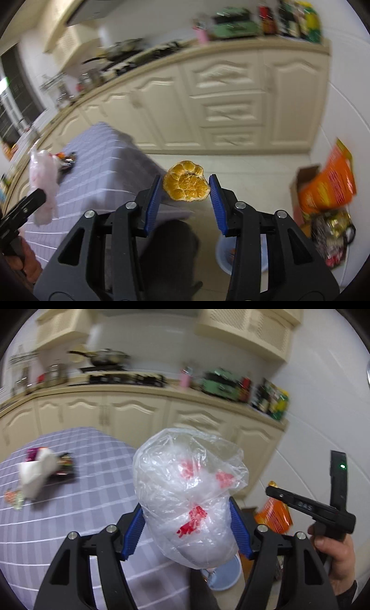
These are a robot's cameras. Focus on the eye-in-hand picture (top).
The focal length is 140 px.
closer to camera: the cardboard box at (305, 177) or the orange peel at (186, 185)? The orange peel is closer.
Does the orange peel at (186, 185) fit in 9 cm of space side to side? yes
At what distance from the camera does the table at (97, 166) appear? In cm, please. It's roughly 26.5 cm from the lens.
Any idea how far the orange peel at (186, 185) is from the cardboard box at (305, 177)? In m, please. They're about 0.885 m apart.
